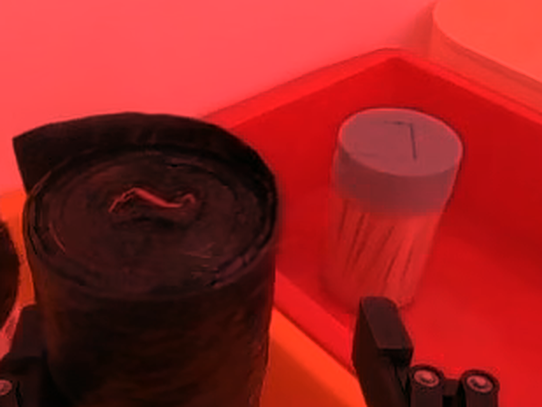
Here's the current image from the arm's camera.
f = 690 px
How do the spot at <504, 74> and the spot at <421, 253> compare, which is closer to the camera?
The spot at <421, 253>
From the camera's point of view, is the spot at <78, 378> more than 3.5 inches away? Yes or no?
Yes
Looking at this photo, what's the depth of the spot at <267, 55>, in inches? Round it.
14 inches
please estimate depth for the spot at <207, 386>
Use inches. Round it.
5 inches
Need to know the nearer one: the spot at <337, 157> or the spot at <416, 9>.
The spot at <337, 157>
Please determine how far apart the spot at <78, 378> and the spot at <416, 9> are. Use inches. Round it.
14 inches
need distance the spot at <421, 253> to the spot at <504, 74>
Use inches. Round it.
4 inches
